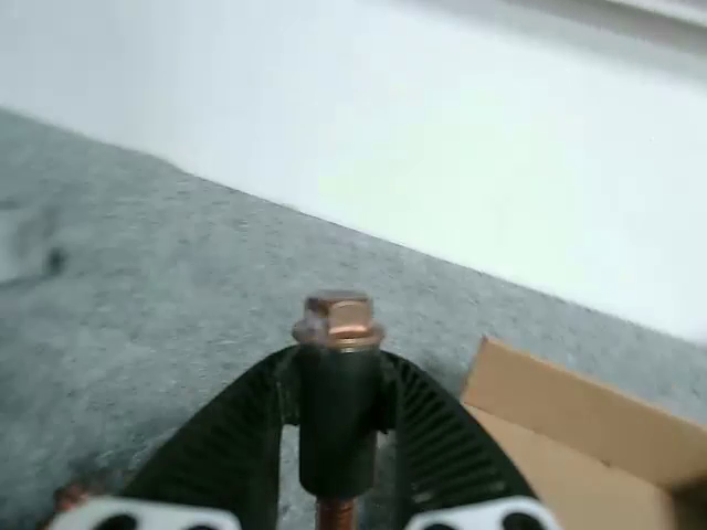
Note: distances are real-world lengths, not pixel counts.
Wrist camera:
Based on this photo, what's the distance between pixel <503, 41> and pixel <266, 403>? 365 mm
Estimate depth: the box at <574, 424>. 282 mm
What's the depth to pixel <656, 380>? 375 mm
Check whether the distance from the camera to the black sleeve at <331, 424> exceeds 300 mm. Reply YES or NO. NO
